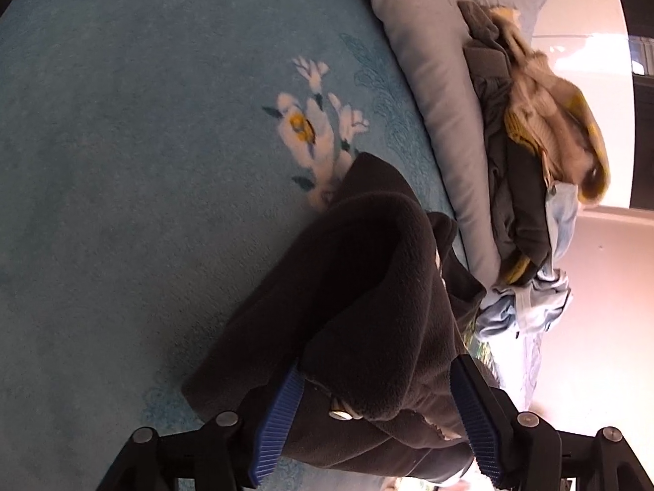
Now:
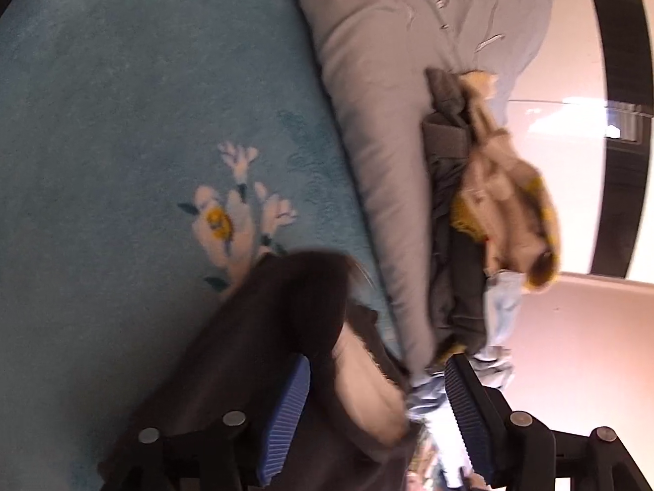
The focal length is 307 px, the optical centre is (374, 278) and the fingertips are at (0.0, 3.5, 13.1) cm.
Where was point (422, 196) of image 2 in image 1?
[476, 112]
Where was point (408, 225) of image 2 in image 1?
[470, 136]
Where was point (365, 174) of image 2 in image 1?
[425, 89]
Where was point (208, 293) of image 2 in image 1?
[296, 192]
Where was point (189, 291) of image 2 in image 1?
[278, 189]
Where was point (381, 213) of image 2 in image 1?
[443, 125]
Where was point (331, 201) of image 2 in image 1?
[396, 115]
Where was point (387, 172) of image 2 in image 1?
[445, 86]
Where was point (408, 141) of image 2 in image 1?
[457, 61]
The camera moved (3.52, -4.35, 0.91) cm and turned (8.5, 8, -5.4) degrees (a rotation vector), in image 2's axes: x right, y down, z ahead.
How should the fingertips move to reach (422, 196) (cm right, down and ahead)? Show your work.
Match in image 1: (476, 112)
Lens distortion: too large to triangulate
Depth by eye ~ 34.4 cm
Right of the camera ~ 5.7 cm
Down from the camera ~ -9.6 cm
Offset = (right, down, depth) - fingertips = (5.7, -9.6, 34.4) - (0.0, 3.5, 13.1) = (5.7, -13.1, 21.3) cm
Is that point where the fingertips would close? no
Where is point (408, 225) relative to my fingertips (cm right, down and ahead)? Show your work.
Match in image 1: (470, 136)
Lens distortion: too large to triangulate
Depth by eye ~ 32.6 cm
Right of the camera ~ 3.8 cm
Down from the camera ~ -5.7 cm
Offset = (right, down, depth) - fingertips = (3.8, -5.7, 32.6) - (0.0, 3.5, 13.1) = (3.8, -9.2, 19.5) cm
Is that point where the fingertips would close? no
